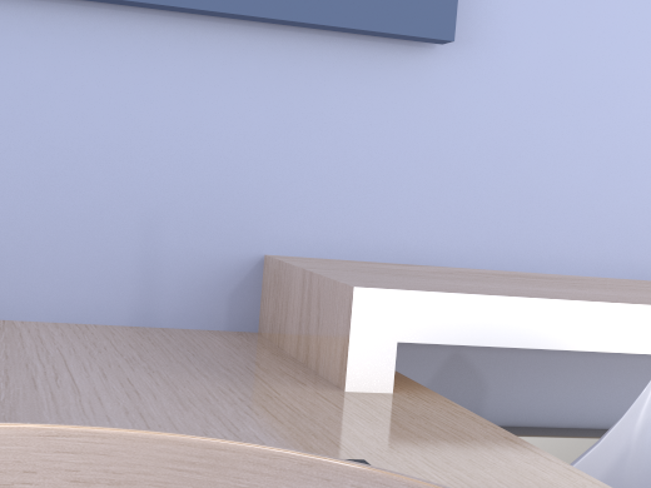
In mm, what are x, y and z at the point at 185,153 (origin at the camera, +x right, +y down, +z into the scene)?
(-212, -138, 1678)

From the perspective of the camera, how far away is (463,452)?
103cm

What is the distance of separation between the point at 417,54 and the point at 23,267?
0.70m

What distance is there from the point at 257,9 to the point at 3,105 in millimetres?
396

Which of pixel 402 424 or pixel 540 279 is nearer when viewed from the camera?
pixel 402 424

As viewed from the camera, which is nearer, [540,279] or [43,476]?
[43,476]

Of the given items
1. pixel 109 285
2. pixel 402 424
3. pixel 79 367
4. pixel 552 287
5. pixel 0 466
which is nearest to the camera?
pixel 0 466

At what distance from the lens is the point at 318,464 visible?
0.62 metres

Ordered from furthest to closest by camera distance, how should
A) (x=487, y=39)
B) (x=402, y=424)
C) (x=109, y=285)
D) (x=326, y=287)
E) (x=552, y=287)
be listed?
(x=487, y=39)
(x=109, y=285)
(x=552, y=287)
(x=326, y=287)
(x=402, y=424)

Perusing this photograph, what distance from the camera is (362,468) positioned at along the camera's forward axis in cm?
61

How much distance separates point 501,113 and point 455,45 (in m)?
0.14

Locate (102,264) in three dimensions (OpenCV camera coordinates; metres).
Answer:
(-0.33, 0.03, 1.66)

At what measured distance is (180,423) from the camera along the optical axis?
3.44 ft

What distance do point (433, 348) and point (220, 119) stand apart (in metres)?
0.51

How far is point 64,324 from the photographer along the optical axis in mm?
1630

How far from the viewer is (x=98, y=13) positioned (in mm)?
1627

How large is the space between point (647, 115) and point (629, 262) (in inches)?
9.9

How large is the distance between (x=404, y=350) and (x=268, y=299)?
0.26 meters

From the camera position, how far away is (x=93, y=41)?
5.34ft

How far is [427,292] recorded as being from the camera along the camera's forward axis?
1.31m

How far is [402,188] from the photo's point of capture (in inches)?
70.0

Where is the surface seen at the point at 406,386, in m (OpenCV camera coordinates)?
(0.10, 0.17, 1.36)

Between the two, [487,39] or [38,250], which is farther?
[487,39]
